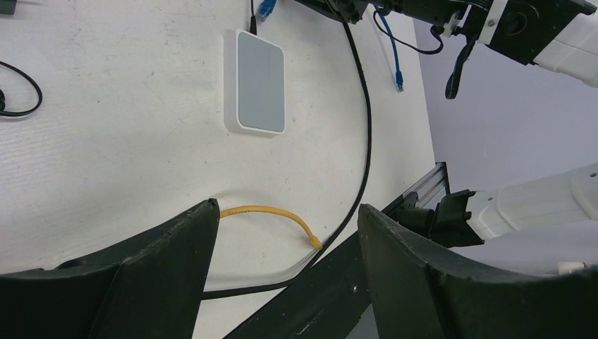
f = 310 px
<question>is the point at [38, 157] more distant from the lens than the point at [375, 280]
Return a boolean.</question>
<answer>True</answer>
<question>From where this photo was taken, how far away is the point at [306, 244]?</question>
<answer>40.4 cm</answer>
<question>Please compute the straight-line distance between the point at [375, 280] and the point at [204, 192].</question>
<answer>22.0 cm</answer>
<question>In terms of depth, which comes first from the camera: the point at [296, 32] or the point at [34, 136]?</question>
<answer>The point at [34, 136]</answer>
<question>Could you estimate how far the point at [321, 103] is from the camera?</question>
<answer>44.0 cm</answer>
<question>How far away from the viewer does the point at [204, 192] sit?</question>
<answer>29.9 cm</answer>
